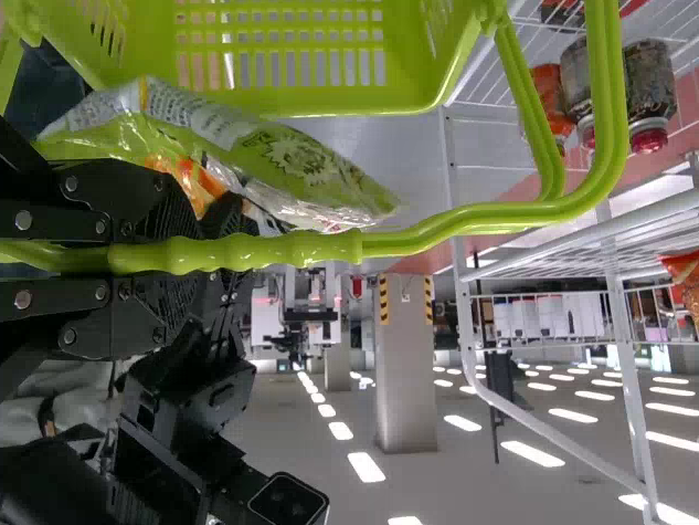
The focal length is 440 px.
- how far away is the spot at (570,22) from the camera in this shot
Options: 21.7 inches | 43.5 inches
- 21.7 inches
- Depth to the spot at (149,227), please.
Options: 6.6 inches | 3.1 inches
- 6.6 inches
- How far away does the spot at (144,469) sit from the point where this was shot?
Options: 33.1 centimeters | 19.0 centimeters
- 33.1 centimeters
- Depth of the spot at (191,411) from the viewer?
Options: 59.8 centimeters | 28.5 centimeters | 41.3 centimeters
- 28.5 centimeters
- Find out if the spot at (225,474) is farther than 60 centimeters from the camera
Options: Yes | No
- No
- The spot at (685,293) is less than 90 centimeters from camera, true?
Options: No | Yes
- Yes
